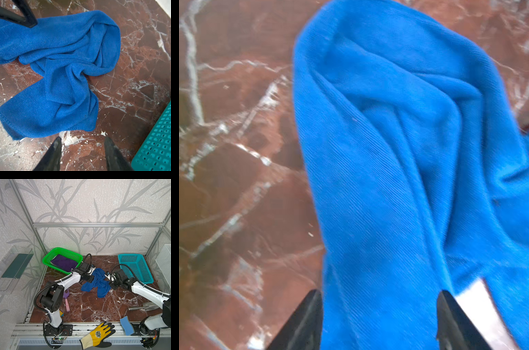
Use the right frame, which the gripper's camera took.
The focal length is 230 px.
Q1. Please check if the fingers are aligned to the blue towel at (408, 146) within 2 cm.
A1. No

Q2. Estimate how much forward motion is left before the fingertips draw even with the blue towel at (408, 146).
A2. Around 9.8 cm to go.

